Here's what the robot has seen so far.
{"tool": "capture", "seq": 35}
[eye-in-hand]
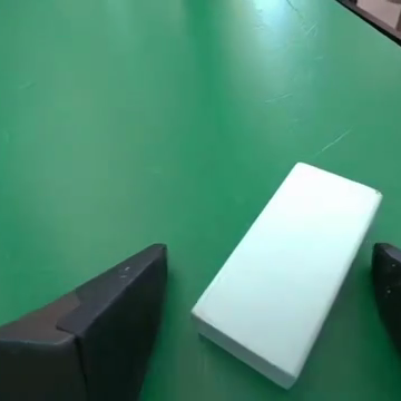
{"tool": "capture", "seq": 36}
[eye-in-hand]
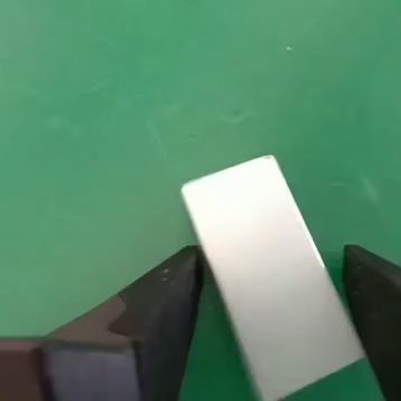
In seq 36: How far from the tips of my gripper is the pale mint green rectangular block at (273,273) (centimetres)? Approx. 1.4cm
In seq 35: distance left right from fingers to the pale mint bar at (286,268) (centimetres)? 0.3cm right
